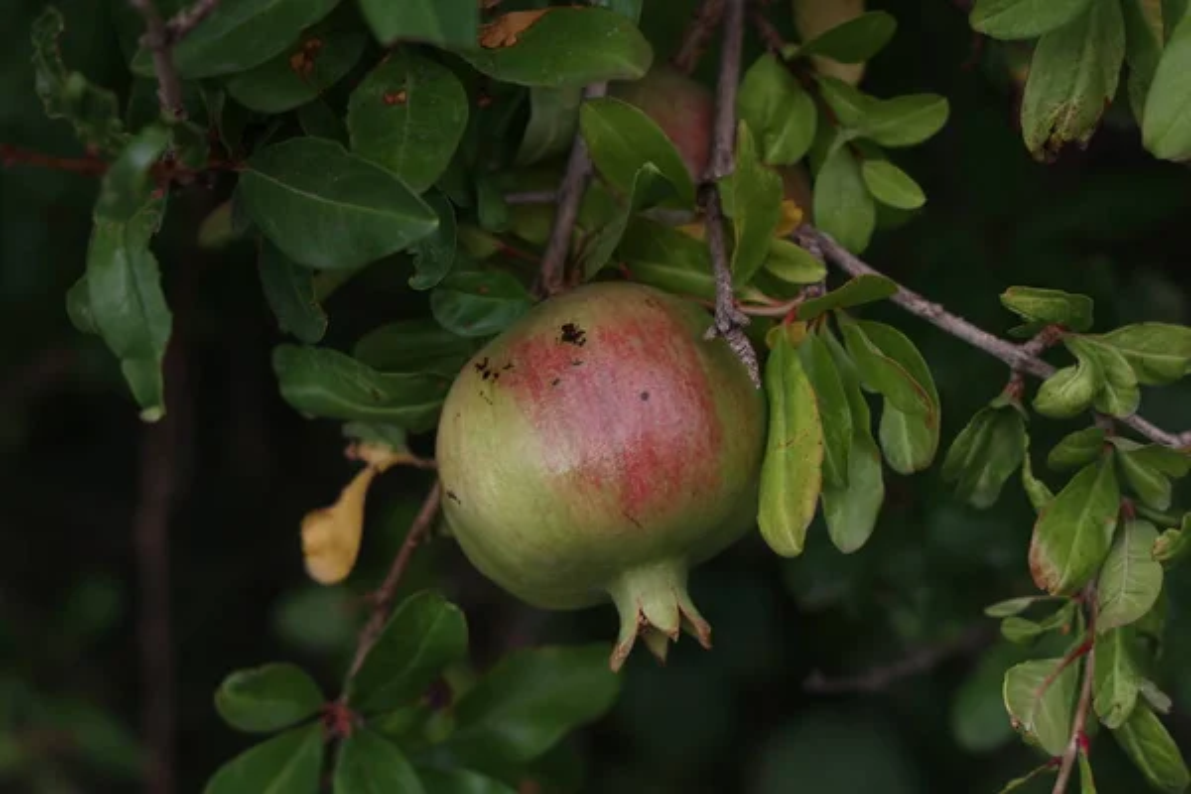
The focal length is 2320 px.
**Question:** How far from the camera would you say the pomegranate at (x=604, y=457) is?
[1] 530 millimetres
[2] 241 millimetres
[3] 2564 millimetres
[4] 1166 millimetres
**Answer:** [1] 530 millimetres

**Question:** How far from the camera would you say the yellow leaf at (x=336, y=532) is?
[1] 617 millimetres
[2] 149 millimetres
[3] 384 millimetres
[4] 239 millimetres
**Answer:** [1] 617 millimetres

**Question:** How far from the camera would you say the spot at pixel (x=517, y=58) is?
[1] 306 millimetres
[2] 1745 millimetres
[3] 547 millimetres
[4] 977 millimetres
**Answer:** [3] 547 millimetres

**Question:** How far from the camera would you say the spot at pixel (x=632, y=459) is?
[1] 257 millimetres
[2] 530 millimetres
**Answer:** [2] 530 millimetres

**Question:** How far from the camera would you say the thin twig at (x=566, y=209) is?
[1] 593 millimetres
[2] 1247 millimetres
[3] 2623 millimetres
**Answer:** [1] 593 millimetres

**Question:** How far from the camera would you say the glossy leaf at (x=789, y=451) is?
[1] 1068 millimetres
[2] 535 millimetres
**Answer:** [2] 535 millimetres

